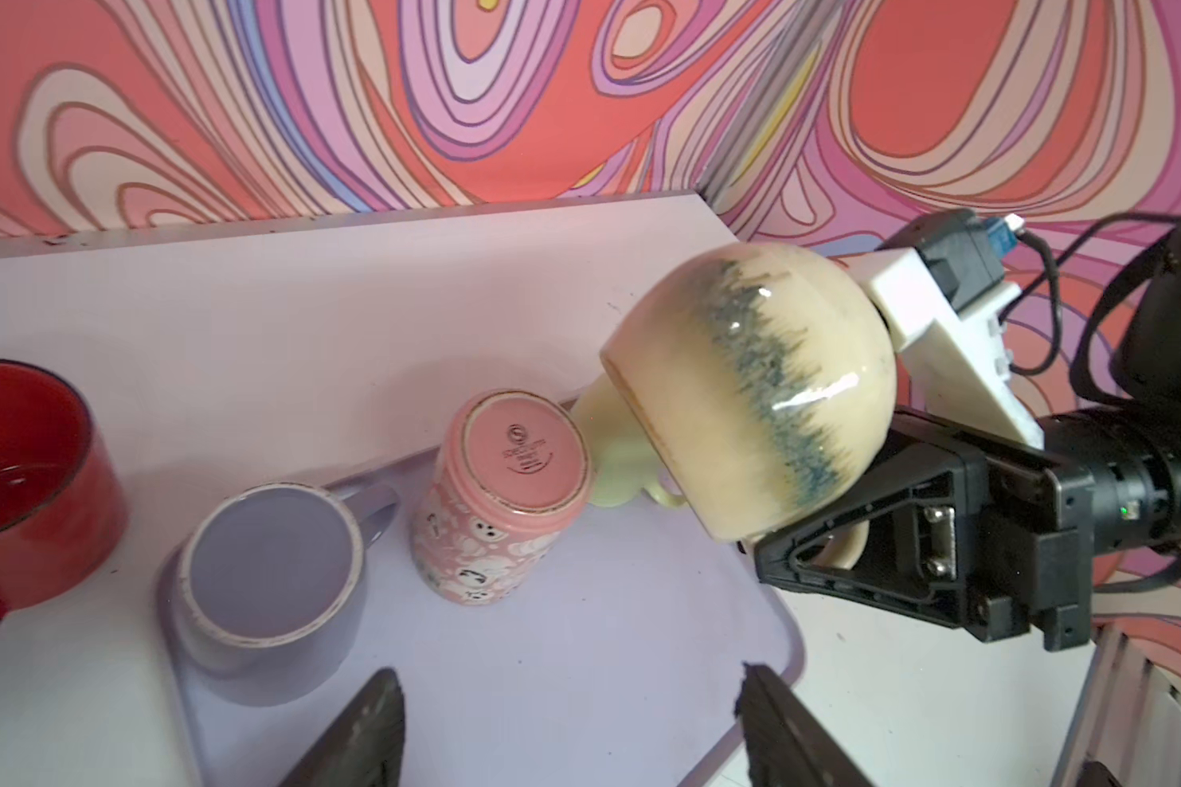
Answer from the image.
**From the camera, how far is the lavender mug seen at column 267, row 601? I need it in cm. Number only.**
23.5

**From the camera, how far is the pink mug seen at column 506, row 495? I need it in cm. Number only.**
27.4

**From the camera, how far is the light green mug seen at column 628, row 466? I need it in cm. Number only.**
39.3

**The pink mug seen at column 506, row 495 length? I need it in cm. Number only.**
13.2

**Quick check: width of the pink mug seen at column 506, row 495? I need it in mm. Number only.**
73

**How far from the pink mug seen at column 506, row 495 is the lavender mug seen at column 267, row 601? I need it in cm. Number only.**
11.4

